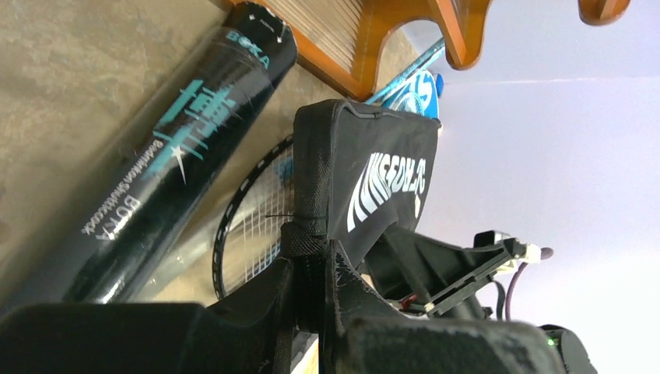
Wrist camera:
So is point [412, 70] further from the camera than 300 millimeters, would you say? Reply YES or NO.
YES
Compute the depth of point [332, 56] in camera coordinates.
I'd say 437 millimeters.
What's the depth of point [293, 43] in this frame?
Roughly 275 millimeters.
